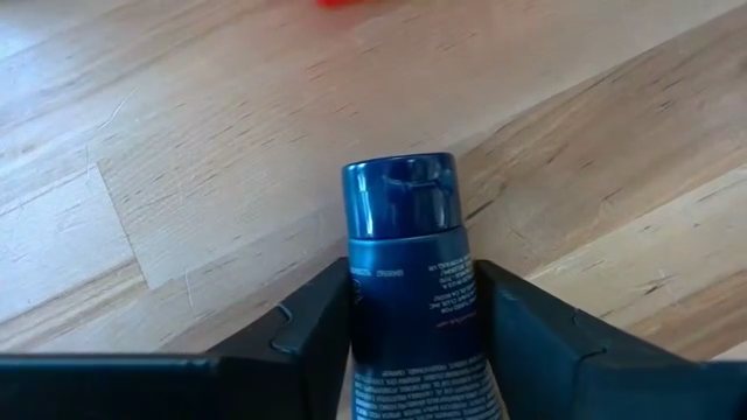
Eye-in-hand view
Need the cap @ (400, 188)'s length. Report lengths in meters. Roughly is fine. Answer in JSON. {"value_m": 0.03}
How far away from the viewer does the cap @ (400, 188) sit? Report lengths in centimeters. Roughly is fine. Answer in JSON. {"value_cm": 9}
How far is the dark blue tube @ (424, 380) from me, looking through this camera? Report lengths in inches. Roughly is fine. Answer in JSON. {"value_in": 3}
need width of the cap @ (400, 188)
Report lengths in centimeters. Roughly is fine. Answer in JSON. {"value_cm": 2}
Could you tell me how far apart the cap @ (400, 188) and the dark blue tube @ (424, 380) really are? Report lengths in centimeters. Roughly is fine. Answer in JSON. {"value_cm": 4}
